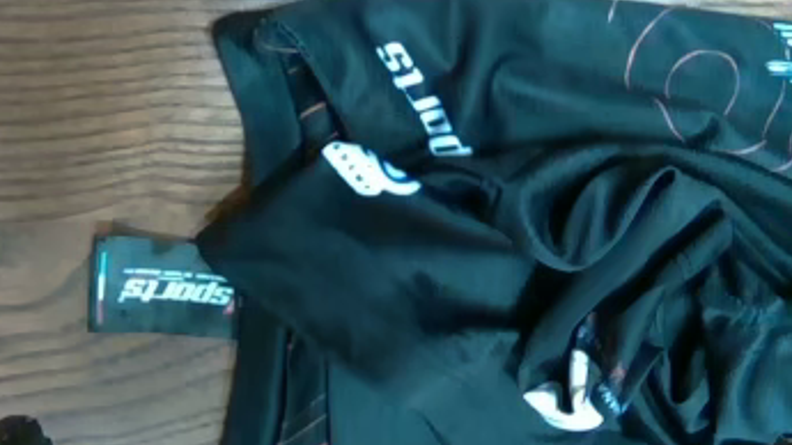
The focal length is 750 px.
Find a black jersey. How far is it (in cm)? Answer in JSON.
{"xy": [639, 237], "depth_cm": 22.2}
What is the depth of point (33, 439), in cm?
9.2
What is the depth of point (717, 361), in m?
0.238
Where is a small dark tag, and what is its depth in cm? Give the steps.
Pixel: (159, 294)
Endpoints: (93, 282), (233, 290)
Apparent size = sqrt((233 - 93)^2 + (290 - 282)^2) = 140 px
Physical size ≈ 4.1 cm
Distance = focal length * physical size / apparent size = 750 * 4.1 / 140 = 22.0 cm
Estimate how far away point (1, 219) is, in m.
0.213
